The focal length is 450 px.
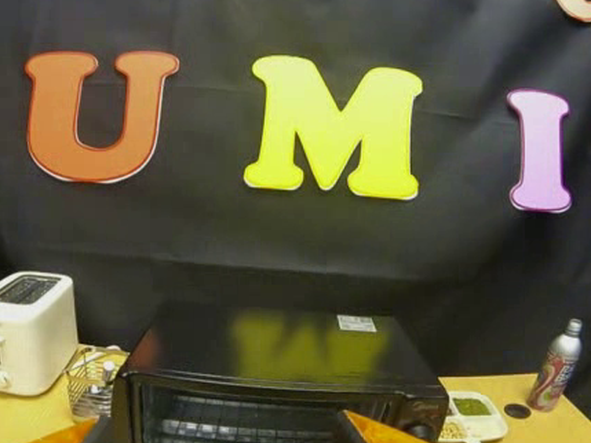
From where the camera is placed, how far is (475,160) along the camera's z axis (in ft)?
2.746

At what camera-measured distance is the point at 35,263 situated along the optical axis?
2.487 feet

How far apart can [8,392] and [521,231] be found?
99.4 cm

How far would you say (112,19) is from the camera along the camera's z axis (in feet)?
2.376

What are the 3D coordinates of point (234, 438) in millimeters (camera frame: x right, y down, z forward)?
(-68, 304, 480)

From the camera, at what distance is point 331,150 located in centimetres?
82.1

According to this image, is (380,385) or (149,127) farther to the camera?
(149,127)

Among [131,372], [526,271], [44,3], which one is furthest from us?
[526,271]

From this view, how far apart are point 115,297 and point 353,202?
1.656 ft

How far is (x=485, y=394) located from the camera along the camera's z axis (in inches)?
26.65

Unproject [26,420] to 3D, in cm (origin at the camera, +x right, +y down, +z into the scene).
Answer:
(-36.0, 31.1, 46.1)

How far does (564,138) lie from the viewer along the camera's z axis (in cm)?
81.0

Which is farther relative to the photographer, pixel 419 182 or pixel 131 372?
pixel 419 182

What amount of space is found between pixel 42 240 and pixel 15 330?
315 mm

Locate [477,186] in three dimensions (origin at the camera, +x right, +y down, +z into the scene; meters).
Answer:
(0.370, -0.083, 0.837)

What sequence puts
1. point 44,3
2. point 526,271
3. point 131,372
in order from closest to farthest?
1. point 131,372
2. point 44,3
3. point 526,271

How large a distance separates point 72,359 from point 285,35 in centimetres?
78.8

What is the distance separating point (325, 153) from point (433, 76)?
0.979ft

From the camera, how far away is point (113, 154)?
76.4 cm

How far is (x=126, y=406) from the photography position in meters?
0.370

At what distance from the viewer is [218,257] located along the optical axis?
80.8cm

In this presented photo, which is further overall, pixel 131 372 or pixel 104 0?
pixel 104 0

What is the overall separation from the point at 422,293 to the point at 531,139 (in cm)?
43.6
